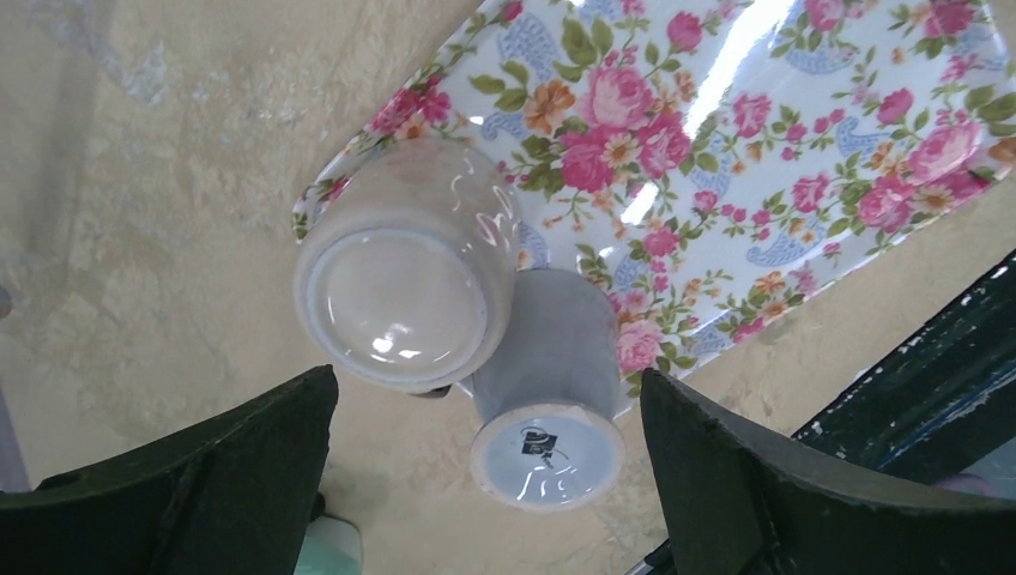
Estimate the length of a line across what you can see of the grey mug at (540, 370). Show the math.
Physical span ≈ 11.7 cm
Edges: (534, 269), (550, 511)
Apparent span = √((550 - 534)² + (511 - 269)²) = 243 px
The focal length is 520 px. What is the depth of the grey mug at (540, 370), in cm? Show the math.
Depth = focal length × physical span / apparent span = 520 × 11.7 / 243 = 25.0 cm
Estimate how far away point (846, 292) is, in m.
0.29
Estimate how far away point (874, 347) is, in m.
0.30
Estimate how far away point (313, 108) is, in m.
0.24
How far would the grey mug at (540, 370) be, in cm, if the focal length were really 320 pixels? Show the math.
Depth = focal length × physical span / apparent span = 320 × 11.7 / 243 = 15.4 cm
